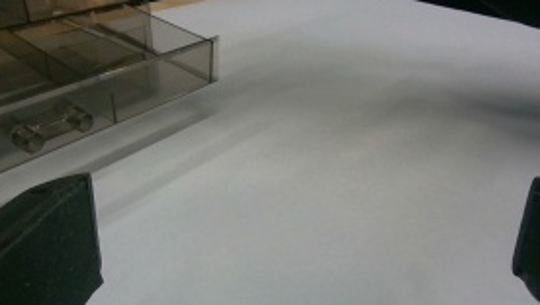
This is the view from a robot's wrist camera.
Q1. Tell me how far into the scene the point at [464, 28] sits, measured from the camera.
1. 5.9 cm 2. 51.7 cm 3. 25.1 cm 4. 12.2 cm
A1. 2. 51.7 cm

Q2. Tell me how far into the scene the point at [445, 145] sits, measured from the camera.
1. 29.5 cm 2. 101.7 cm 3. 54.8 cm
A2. 1. 29.5 cm

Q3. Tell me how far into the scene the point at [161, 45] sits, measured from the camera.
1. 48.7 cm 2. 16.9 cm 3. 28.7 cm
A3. 3. 28.7 cm

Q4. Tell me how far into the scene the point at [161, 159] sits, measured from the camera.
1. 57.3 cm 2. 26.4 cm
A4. 2. 26.4 cm

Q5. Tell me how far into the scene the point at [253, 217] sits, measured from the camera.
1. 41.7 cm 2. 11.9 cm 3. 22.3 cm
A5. 3. 22.3 cm

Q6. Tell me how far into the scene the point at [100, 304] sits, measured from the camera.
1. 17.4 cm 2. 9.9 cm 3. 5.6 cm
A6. 1. 17.4 cm

